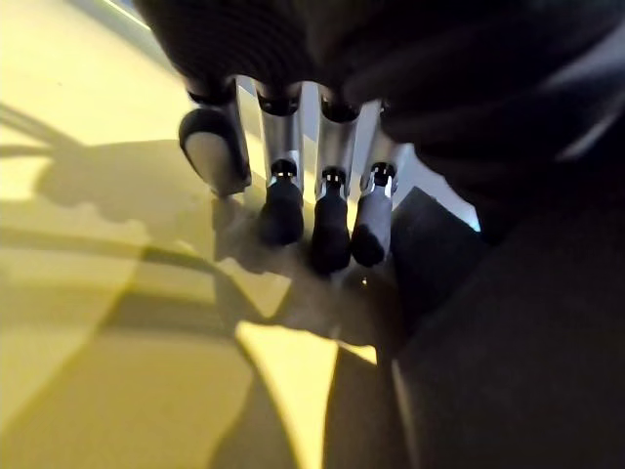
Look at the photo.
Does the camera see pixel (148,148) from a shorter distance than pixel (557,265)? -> No
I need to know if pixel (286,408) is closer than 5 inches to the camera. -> Yes
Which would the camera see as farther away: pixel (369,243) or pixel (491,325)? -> Pixel (369,243)
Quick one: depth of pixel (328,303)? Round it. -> Approx. 4 inches
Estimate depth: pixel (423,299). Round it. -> Approx. 4 inches
